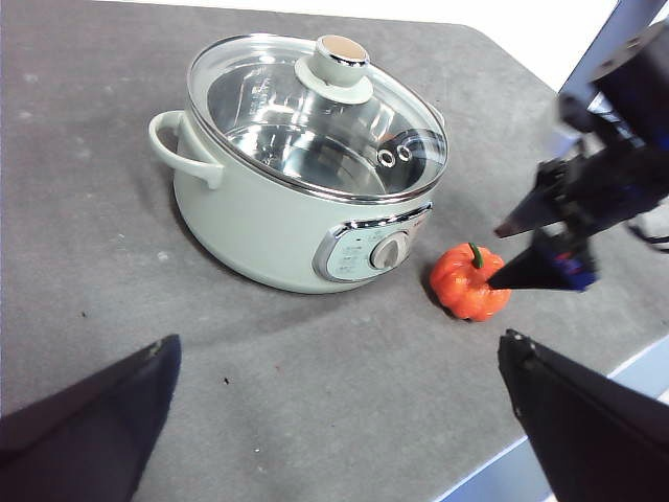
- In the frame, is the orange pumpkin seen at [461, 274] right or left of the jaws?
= right
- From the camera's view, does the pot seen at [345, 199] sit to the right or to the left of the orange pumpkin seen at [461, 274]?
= left
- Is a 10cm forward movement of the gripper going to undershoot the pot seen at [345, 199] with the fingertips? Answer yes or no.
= yes
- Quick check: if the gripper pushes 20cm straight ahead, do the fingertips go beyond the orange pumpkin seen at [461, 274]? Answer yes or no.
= no
